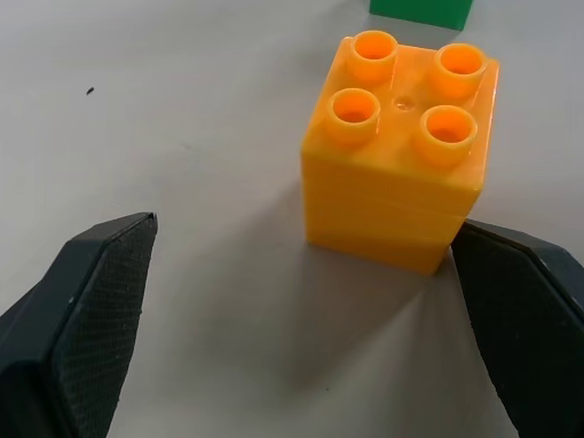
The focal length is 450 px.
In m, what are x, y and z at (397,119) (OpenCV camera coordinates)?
(0.019, -0.018, 0.082)

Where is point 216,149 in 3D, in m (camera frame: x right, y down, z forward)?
(-0.021, -0.020, 0.125)

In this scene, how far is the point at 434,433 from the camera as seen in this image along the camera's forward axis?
0.280ft

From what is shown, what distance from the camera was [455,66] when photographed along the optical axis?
8.5 centimetres

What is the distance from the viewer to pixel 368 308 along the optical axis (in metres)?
0.100

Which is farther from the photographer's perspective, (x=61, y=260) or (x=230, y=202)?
(x=230, y=202)

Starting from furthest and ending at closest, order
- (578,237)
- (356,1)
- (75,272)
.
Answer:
(356,1) > (578,237) > (75,272)

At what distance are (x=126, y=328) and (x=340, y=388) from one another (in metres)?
0.043

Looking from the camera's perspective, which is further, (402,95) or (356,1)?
(356,1)

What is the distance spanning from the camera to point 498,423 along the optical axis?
0.277 feet

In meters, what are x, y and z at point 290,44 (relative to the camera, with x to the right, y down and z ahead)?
(-0.001, -0.058, 0.146)

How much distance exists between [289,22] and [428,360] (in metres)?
0.117

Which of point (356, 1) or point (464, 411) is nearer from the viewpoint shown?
point (464, 411)

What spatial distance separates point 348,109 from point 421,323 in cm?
4.8

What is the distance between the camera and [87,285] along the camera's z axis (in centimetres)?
6.4

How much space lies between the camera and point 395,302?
0.100m

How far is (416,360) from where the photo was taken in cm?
9.3

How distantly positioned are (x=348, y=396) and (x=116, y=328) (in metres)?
0.046

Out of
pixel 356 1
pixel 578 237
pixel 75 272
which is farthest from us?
pixel 356 1

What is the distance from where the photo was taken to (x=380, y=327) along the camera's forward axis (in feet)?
0.319

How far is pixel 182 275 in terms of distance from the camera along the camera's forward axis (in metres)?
0.106
